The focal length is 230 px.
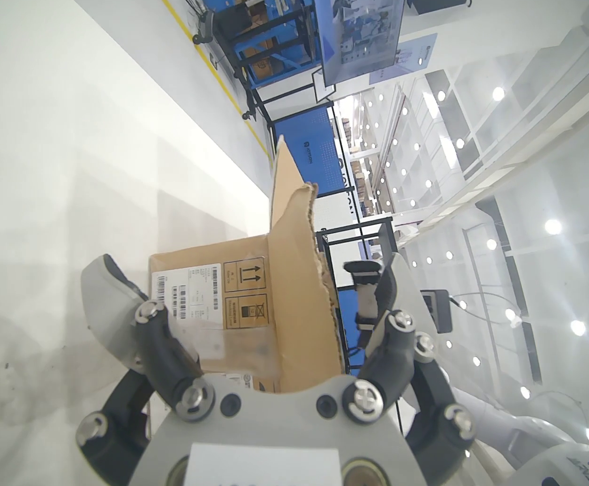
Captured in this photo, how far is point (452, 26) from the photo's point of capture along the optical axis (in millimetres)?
2772

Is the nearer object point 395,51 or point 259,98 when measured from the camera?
point 395,51

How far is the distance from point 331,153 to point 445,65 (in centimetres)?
211.6

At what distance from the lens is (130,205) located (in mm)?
252

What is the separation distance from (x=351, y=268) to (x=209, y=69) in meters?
2.514

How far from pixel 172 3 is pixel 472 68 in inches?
174.49

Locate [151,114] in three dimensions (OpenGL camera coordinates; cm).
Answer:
(-20.8, 18.8, -31.0)

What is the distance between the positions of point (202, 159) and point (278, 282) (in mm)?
350

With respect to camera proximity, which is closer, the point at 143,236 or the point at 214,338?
the point at 214,338

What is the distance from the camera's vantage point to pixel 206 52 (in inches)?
78.84

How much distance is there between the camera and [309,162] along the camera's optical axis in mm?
3679

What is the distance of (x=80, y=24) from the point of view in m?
0.208

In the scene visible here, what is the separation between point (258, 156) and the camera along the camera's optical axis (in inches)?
121.80

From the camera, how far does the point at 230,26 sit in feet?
6.443

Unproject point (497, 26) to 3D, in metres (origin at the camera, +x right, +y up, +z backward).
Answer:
(2.749, 2.905, -2.792)

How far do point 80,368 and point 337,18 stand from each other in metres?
2.918

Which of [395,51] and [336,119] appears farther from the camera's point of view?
[336,119]

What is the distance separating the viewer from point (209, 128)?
183.0cm

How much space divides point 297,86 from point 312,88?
25.7cm

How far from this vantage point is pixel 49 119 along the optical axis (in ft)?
0.569

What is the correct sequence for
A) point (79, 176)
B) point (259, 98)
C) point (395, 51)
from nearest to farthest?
point (79, 176) < point (395, 51) < point (259, 98)

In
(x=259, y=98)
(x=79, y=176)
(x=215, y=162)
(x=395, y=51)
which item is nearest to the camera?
(x=79, y=176)

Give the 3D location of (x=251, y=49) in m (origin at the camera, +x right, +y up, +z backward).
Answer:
(-0.515, 2.345, -2.628)
